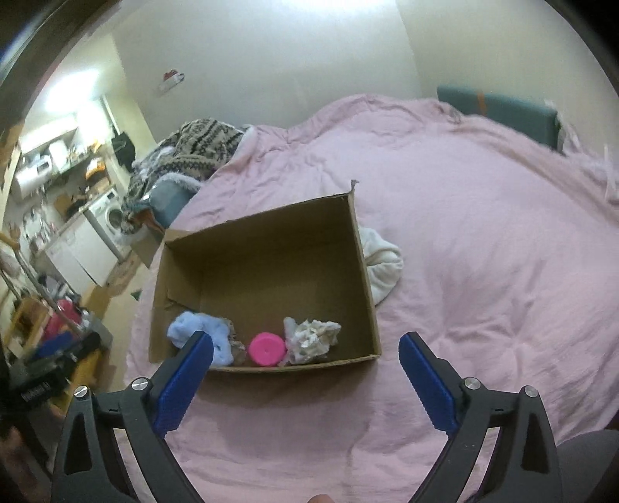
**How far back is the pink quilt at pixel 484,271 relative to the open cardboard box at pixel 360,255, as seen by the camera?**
about 4.9 cm

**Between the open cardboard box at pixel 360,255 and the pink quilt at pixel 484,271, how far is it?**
about 21.8 cm

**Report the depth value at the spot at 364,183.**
about 60.9 cm

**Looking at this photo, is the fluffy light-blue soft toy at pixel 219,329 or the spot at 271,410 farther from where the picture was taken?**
the fluffy light-blue soft toy at pixel 219,329

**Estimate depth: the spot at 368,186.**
about 58.5 cm

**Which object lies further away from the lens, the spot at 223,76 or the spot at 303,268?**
the spot at 223,76

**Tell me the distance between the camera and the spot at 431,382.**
about 7.2 cm

